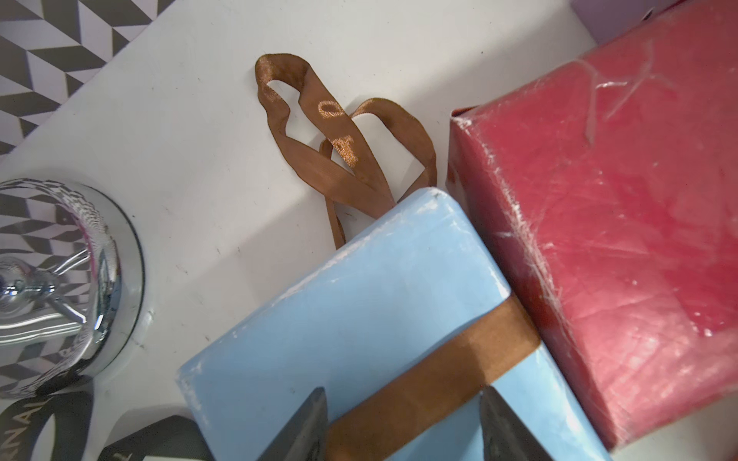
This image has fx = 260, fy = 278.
- closer to TCP (the brown ribbon @ [359, 189]/the light blue gift box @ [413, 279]): The light blue gift box.
